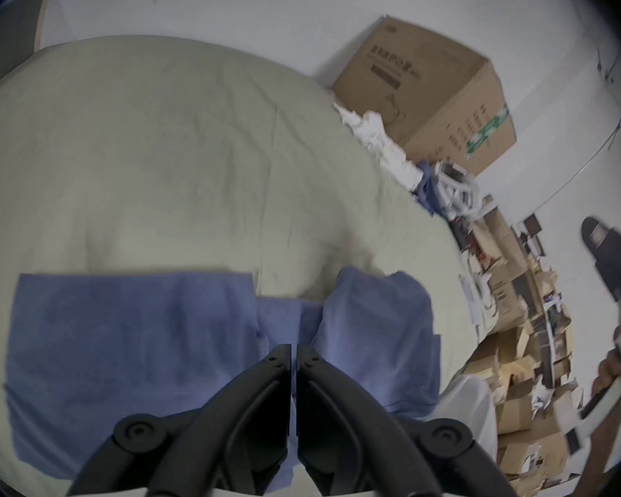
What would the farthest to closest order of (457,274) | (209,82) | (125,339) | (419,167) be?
(419,167) > (457,274) > (209,82) > (125,339)

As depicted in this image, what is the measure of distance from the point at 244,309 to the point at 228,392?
0.104 meters

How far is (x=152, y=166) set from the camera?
0.182m

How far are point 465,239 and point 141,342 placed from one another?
0.928m

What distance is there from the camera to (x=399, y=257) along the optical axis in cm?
35.8

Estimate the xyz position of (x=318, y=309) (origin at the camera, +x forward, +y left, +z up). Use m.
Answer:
(0.197, -0.008, -0.056)

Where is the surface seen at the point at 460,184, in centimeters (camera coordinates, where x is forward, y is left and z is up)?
(65.9, -55.2, 23.7)

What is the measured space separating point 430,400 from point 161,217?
322 mm

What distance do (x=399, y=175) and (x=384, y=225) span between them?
0.259 metres

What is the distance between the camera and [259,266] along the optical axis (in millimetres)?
201

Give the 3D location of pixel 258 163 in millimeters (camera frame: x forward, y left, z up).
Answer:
(274, 69, 116)

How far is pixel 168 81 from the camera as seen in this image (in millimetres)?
272

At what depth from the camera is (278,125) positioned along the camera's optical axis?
1.187 feet

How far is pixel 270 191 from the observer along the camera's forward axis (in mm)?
258

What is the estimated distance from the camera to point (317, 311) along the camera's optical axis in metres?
0.196

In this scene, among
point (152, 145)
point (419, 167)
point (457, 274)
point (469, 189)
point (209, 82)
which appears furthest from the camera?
point (469, 189)

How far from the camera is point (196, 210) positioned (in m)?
0.190

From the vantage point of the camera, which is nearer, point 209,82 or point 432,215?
point 209,82

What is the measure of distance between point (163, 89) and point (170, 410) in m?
0.450

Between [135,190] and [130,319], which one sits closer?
[130,319]

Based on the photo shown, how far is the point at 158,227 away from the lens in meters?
0.160

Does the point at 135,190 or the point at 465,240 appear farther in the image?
the point at 465,240

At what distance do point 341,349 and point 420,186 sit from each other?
1.924 feet
